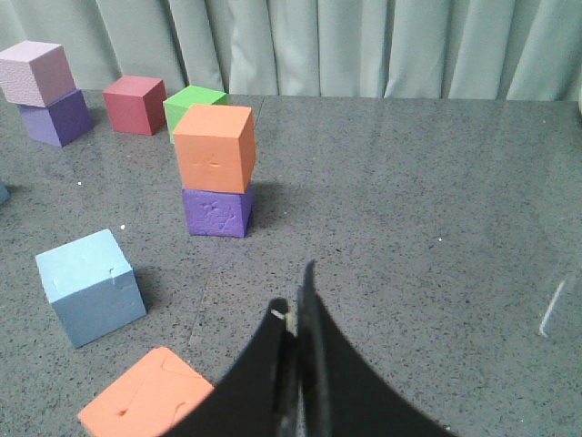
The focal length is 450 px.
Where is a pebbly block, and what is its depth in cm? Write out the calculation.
Position in the image: (94, 296)
Opposite edges: (71, 242), (111, 330)
Apparent size = sqrt((111 - 71)^2 + (330 - 242)^2) = 97 px
Actual size ≈ 8.1 cm
Depth = focal length * actual size / apparent size = 450 * 8.1 / 97 = 37.6 cm
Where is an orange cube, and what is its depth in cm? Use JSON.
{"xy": [213, 134], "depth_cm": 39.7}
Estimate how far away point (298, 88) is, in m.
0.73
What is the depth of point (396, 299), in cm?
40.4
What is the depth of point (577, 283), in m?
0.42
